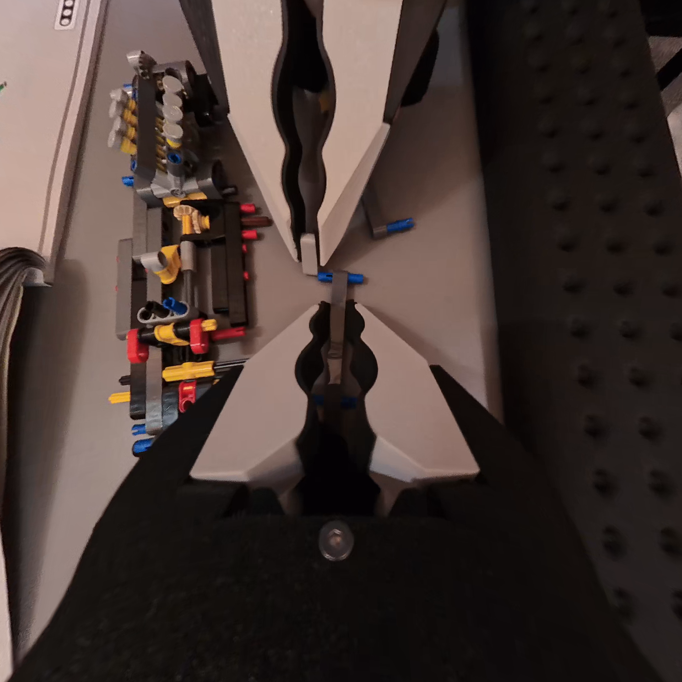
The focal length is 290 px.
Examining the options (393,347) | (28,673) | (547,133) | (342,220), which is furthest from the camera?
(547,133)

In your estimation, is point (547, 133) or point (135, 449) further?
point (547, 133)

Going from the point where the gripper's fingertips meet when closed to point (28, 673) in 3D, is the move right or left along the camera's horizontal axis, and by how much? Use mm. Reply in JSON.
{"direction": "left", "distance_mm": 43}

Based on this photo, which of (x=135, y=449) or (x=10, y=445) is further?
(x=10, y=445)

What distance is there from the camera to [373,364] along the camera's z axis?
3.86 inches

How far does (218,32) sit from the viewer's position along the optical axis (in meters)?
0.099

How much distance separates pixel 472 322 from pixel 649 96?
0.158 meters

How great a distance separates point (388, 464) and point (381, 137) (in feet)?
0.371

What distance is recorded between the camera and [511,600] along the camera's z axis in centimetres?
4.3

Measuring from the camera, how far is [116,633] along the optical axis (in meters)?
0.040

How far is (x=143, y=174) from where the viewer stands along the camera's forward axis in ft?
0.445

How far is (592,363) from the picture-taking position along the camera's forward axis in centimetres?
12.7

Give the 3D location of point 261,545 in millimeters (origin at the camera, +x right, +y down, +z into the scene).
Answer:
(-14, 35, 49)

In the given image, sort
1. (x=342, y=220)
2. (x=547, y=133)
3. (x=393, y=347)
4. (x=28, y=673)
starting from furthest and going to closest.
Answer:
(x=547, y=133) → (x=342, y=220) → (x=393, y=347) → (x=28, y=673)

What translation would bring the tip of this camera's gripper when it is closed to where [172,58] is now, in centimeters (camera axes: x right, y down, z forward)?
(-10.8, -16.6, 3.0)

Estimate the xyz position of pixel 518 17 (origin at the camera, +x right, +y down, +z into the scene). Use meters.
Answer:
(0.104, -0.189, 0.167)

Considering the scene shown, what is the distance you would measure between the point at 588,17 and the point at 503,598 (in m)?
0.285

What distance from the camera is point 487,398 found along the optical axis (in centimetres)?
14.4

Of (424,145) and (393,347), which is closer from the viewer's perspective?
(393,347)

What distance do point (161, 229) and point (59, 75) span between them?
13.3 cm

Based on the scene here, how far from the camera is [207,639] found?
0.040 meters

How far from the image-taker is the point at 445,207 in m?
0.164

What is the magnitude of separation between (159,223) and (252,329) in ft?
0.244

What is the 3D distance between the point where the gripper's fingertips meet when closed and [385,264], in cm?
3.8

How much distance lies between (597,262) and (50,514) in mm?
281

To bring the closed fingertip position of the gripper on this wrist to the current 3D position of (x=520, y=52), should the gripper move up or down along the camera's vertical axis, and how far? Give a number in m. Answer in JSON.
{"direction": "up", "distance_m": 0.149}

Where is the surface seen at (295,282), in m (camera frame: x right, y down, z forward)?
(-0.025, -0.031, 0.155)
